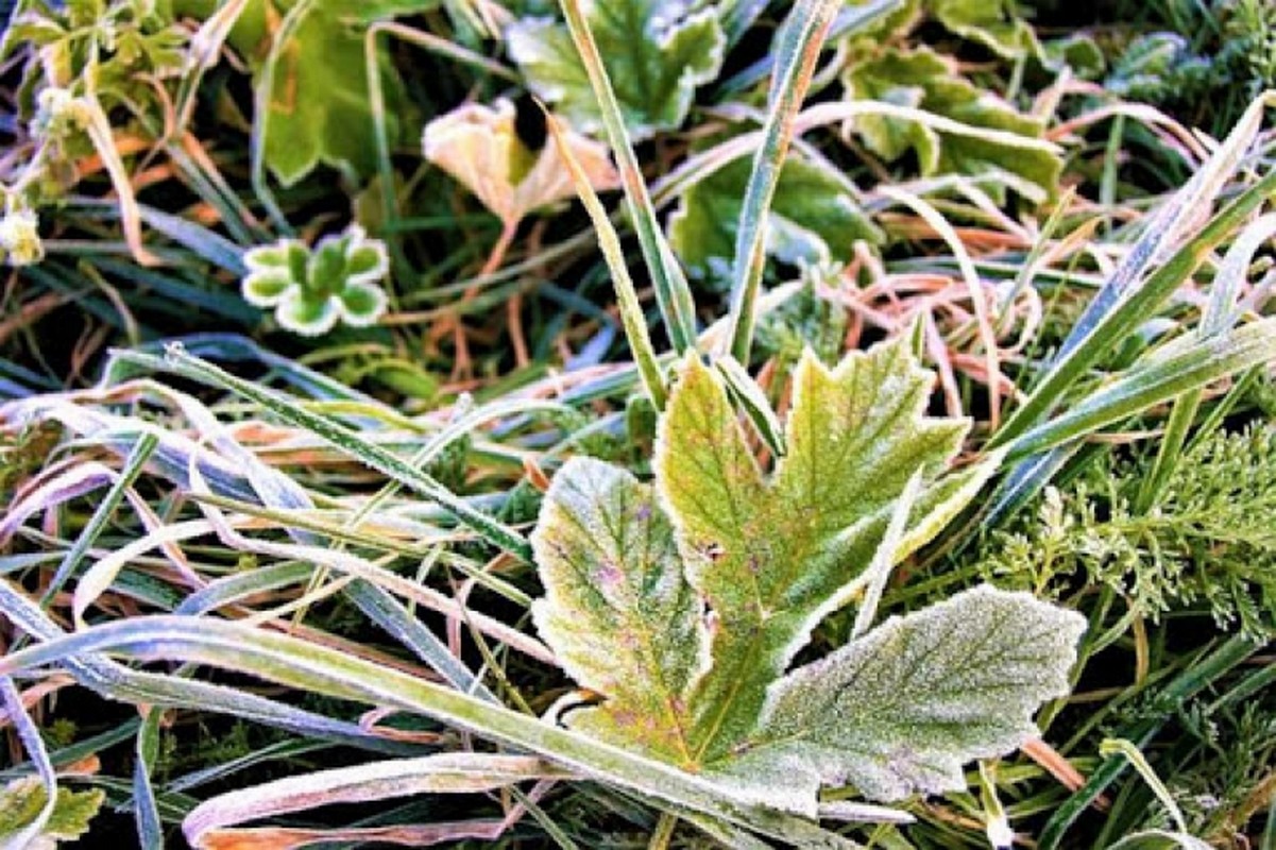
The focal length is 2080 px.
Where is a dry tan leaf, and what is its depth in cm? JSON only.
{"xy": [509, 159], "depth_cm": 44.6}
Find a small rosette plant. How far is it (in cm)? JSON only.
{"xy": [319, 281], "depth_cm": 44.8}
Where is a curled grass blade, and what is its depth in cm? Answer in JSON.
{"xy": [362, 787], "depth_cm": 32.0}
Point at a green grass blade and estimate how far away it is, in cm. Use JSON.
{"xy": [342, 444], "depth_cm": 35.5}
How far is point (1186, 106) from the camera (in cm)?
46.9
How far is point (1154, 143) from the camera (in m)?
0.46
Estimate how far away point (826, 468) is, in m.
0.35
